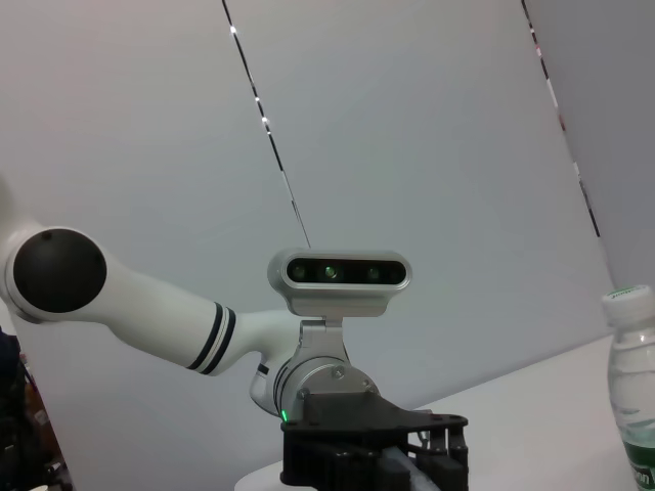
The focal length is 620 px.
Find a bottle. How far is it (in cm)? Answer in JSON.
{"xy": [635, 388], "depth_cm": 40.0}
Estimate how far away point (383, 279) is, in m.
0.43
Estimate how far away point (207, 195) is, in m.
0.82
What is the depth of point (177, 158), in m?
0.81
